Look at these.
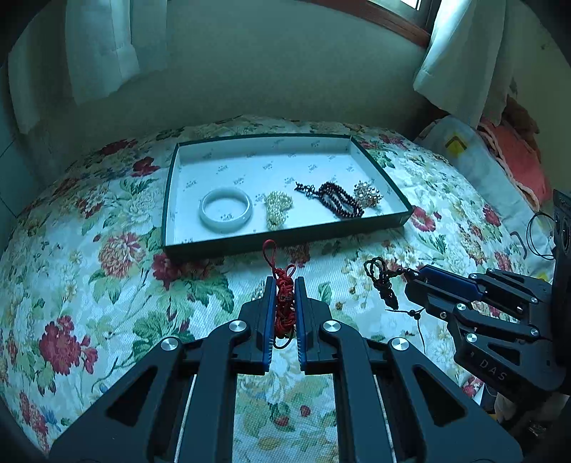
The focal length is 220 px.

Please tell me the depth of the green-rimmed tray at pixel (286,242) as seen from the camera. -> approximately 250 mm
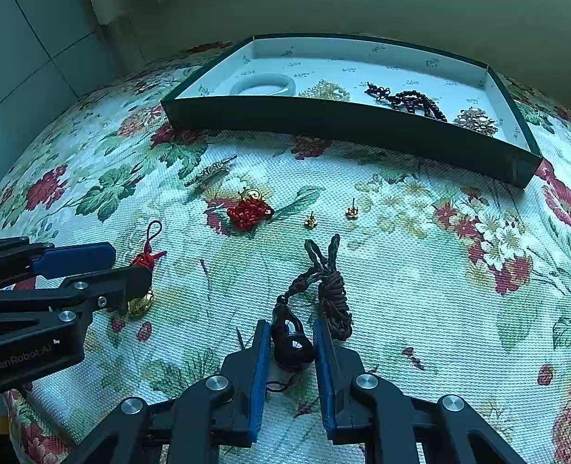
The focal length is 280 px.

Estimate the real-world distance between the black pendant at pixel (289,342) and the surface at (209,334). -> approximately 46 mm
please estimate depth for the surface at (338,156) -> approximately 202 mm
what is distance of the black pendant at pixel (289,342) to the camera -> approximately 113 mm
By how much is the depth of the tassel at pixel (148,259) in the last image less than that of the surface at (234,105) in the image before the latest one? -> 345 mm
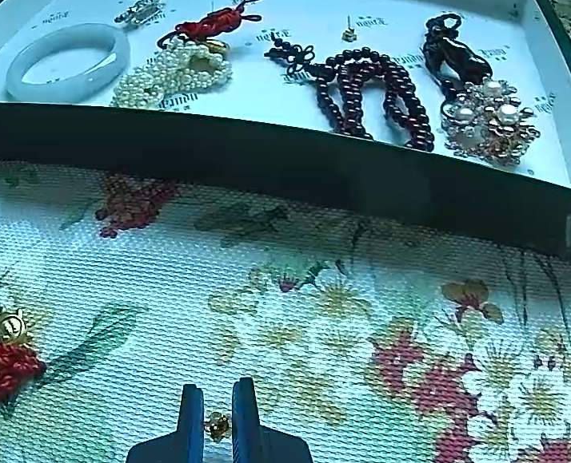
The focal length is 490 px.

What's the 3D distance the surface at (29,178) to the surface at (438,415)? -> approximately 182 mm
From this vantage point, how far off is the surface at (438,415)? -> approximately 133 mm
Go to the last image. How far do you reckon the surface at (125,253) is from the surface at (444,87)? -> approximately 166 mm
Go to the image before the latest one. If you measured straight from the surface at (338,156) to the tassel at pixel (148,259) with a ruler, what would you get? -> approximately 148 mm
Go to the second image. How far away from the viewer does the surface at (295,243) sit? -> approximately 161 mm
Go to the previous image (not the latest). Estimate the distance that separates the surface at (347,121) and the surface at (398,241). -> approximately 98 mm
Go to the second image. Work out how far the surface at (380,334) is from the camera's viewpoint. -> approximately 124 mm
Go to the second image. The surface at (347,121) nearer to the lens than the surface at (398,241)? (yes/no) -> no
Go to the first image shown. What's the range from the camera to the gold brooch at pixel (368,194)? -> approximately 318 mm
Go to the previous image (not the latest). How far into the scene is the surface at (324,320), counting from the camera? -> approximately 111 mm
